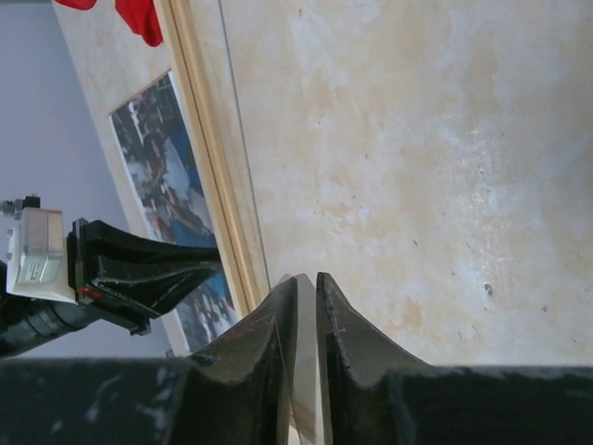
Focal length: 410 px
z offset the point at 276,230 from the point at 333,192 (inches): 2.9
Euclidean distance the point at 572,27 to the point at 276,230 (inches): 9.4
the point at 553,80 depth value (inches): 5.4
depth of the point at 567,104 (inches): 5.4
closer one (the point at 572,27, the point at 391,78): point at 572,27
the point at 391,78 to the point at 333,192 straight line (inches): 3.3
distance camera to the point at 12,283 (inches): 11.3
